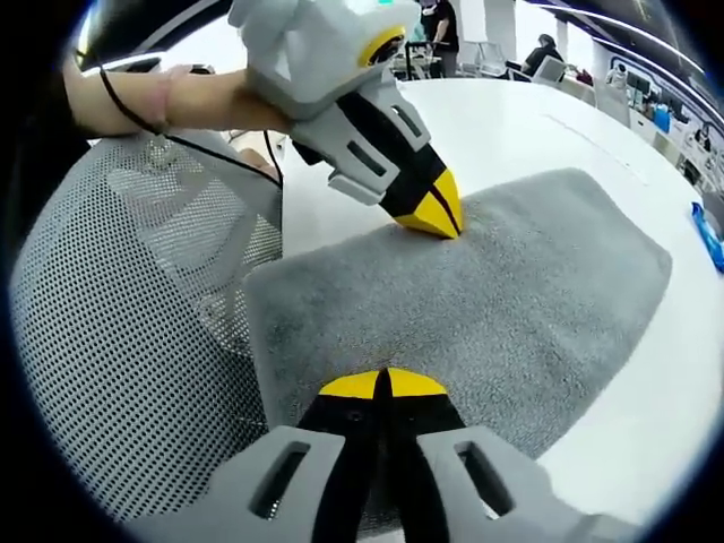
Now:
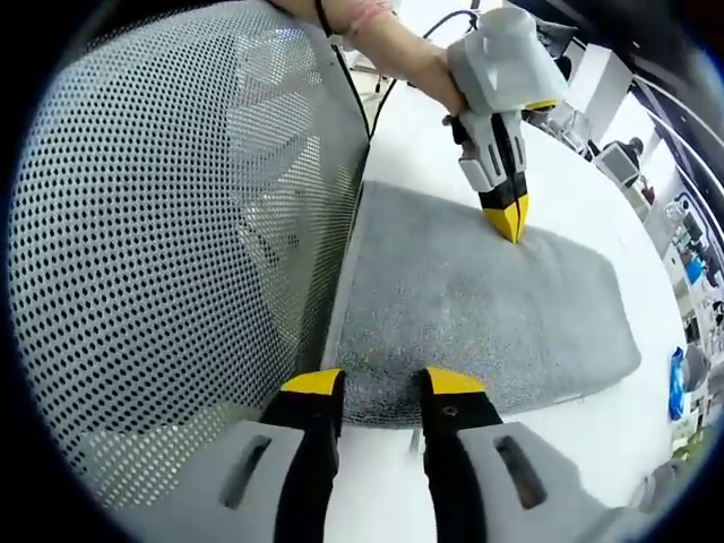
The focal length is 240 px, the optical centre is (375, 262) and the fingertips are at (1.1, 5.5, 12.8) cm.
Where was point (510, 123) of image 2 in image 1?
[380, 94]
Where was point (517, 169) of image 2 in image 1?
[415, 146]
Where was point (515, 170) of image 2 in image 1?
[411, 150]
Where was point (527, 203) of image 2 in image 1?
[452, 178]
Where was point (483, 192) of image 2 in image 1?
[380, 204]
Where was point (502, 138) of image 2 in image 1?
[372, 121]
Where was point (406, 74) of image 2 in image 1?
[225, 121]
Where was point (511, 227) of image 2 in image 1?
[437, 225]
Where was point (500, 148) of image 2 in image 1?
[373, 137]
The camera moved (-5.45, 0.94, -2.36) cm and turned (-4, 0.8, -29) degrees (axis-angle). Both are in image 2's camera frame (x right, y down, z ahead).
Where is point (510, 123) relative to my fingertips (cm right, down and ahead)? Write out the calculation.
In image 1: (380, 94)
Lens distortion: too large to triangulate
Depth ~ 16.2 cm
Right of the camera ~ 12.1 cm
Down from the camera ~ -12.4 cm
Offset = (right, down, depth) - fingertips = (12.1, -12.4, 16.2) - (1.1, 5.5, 12.8) = (11.0, -17.9, 3.4) cm
Is that point where the fingertips would close? no
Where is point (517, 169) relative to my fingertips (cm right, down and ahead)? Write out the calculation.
In image 1: (415, 146)
Lens distortion: too large to triangulate
Depth ~ 17.7 cm
Right of the camera ~ 12.9 cm
Down from the camera ~ -8.5 cm
Offset = (right, down, depth) - fingertips = (12.9, -8.5, 17.7) - (1.1, 5.5, 12.8) = (11.8, -14.0, 4.9) cm
Is that point where the fingertips would close? no
